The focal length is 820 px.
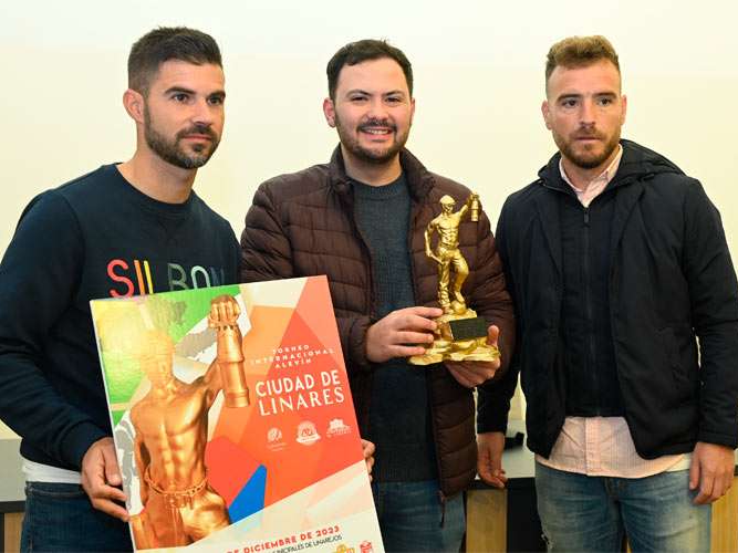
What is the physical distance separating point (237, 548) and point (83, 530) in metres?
0.35

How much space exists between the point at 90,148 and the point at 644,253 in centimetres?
252

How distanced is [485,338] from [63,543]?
36.7 inches

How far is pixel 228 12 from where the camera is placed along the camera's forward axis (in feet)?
11.9

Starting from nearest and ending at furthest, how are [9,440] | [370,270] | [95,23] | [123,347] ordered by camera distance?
[123,347] < [370,270] < [9,440] < [95,23]

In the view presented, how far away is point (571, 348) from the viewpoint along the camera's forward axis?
1.96m

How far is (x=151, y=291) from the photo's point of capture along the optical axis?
5.12 ft

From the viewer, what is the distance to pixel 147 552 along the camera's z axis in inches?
53.7

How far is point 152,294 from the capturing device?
1.45 m

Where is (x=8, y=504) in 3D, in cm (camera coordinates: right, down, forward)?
(-90, 57, 206)

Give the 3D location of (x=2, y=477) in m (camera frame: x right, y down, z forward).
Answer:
(-1.01, 0.55, 2.26)

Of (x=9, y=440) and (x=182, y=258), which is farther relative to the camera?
(x=9, y=440)

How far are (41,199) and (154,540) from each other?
0.68 meters

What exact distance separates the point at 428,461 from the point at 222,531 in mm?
607

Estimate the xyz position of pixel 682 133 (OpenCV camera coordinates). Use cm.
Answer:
(157, -72, 406)

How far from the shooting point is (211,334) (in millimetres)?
1474

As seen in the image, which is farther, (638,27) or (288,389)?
(638,27)

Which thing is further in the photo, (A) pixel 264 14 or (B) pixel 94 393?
(A) pixel 264 14

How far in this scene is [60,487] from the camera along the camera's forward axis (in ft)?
5.10

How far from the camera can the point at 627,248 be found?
191cm

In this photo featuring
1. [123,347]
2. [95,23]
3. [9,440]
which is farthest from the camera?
[95,23]

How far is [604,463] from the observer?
192 centimetres

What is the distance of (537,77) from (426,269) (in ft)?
7.64
